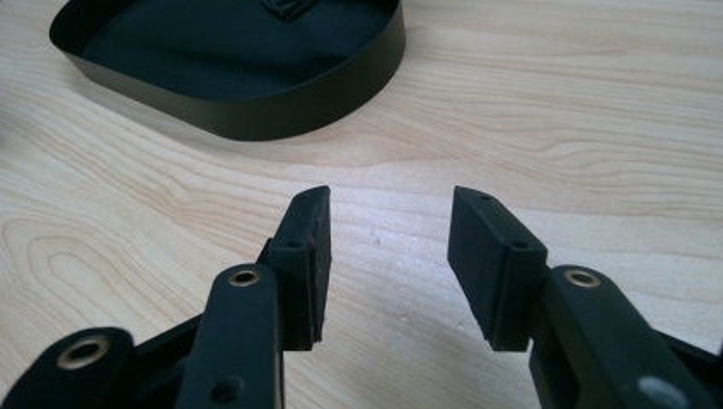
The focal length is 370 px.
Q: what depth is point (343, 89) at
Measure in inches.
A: 7.4 inches.
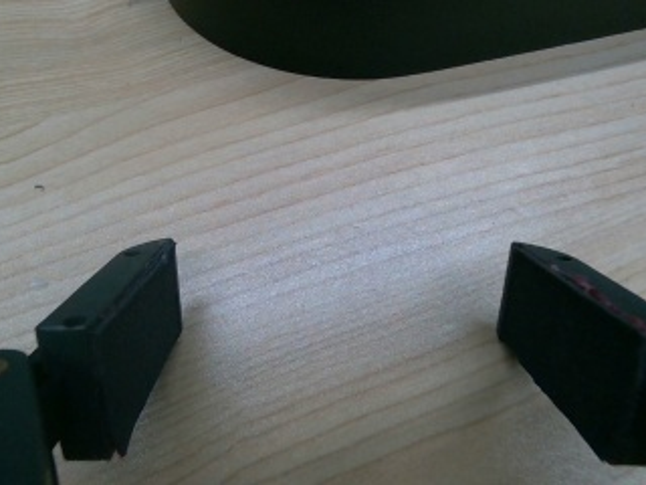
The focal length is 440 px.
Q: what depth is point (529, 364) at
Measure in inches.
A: 3.4 inches.
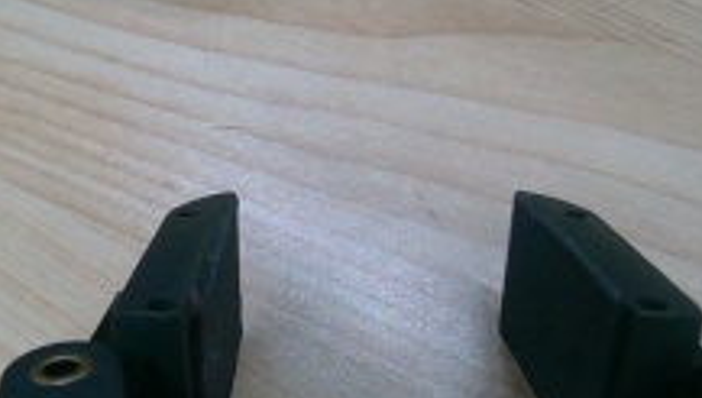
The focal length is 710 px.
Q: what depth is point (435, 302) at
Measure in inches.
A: 4.5 inches.
